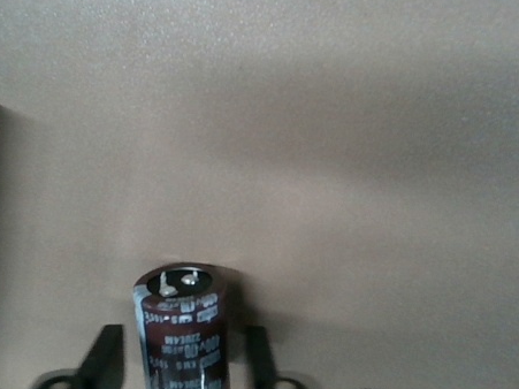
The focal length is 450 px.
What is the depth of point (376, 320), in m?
0.15
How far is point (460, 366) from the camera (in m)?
0.14
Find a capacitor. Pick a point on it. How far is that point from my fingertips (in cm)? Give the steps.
Where the fingertips would meet: pixel (182, 365), depth: about 16.4 cm
Capacitor: pixel (180, 296), depth: about 13.8 cm
Ahead = object depth - fingertip depth = 13.8 - 16.4 = -2.6 cm
Right of the fingertips: about 0.1 cm
Down from the fingertips: about -3.2 cm
Straight-line distance = sqrt(ahead^2 + right^2 + down^2) = sqrt((-2.6)^2 + 0.1^2 + (-3.2)^2) = 4.1 cm
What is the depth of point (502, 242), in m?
0.13
